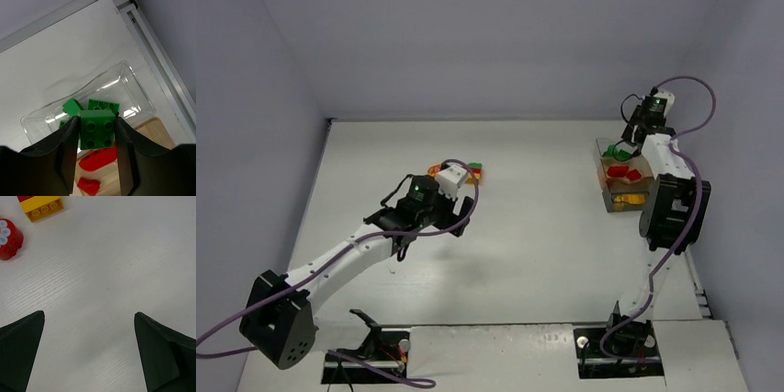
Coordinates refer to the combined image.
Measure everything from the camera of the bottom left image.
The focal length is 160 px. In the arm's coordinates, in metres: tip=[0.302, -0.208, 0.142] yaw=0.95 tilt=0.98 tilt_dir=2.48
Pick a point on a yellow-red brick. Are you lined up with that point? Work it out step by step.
Yellow-red brick: at (42, 206)
Going straight down, the gripper lands at: (87, 313)
Error right in the image ~ -0.074 m
Error up in the image ~ 0.174 m
Image right, in the arm's axes = (cos(yaw), sin(yaw)) = (cos(0.95), sin(0.95)) = (0.582, 0.813)
Image up, in the arm's axes = (-sin(yaw), cos(yaw)) = (-0.813, 0.582)
Move = error right * image right + error up * image up = -0.074 * (0.582, 0.813) + 0.174 * (-0.813, 0.582) = (-0.185, 0.041) m
Target = tip + move = (0.302, -0.208) + (-0.185, 0.041) = (0.117, -0.167) m
Length of the move = sqrt((-0.185)**2 + 0.041**2) = 0.189 m
Lined up (within 0.02 m)? 0.189 >= 0.02, so no
